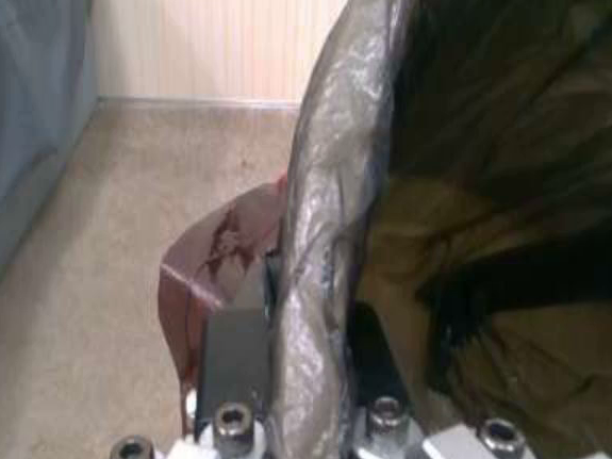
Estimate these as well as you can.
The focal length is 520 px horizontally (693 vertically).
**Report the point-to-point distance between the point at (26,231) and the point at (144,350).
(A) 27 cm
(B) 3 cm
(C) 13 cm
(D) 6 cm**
A

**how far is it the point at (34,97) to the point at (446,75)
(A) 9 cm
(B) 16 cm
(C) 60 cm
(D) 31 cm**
C

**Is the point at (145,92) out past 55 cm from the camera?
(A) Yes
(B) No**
A

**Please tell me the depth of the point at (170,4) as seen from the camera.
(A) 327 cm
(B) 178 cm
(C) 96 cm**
C

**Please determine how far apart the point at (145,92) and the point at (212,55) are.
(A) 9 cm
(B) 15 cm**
B

